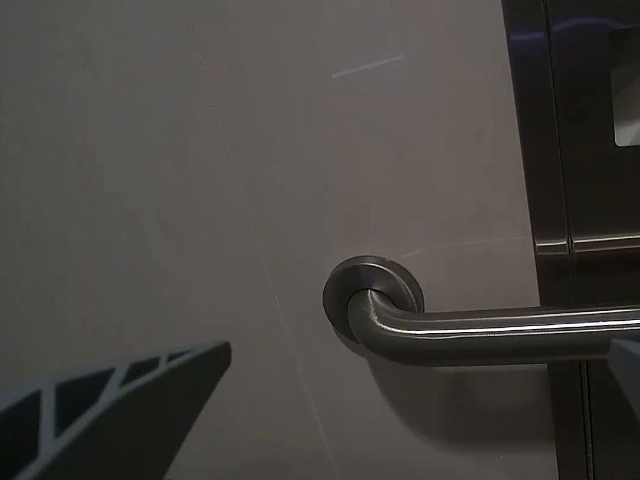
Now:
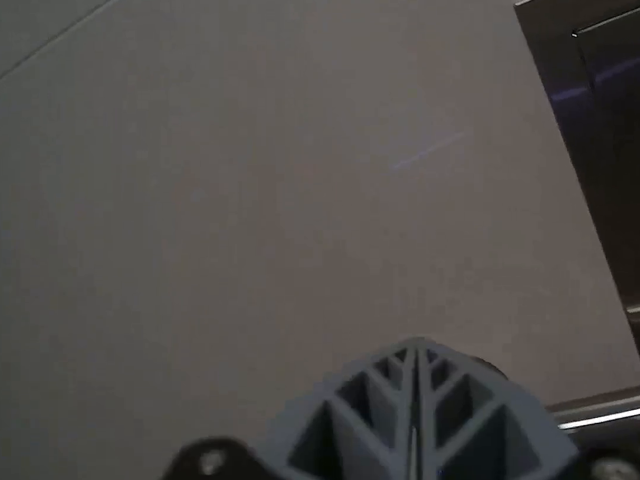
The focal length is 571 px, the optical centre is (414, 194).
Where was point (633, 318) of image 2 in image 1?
[539, 251]
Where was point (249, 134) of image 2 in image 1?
[216, 14]
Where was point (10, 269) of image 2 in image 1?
out of view
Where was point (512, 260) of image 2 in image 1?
[444, 180]
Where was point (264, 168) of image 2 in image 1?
[225, 51]
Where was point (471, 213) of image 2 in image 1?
[416, 131]
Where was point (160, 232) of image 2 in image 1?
[108, 94]
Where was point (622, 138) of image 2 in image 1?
[565, 89]
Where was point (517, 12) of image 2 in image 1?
out of view
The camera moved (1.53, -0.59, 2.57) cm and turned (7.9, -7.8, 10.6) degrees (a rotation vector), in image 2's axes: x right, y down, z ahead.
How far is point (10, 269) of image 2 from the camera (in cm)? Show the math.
Same point in image 1: out of view, so can't triangulate
Depth by eye ~ 49.4 cm
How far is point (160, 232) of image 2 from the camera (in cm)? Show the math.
Same point in image 1: (108, 94)
Lens distortion: too large to triangulate
Depth by eye ~ 43.3 cm
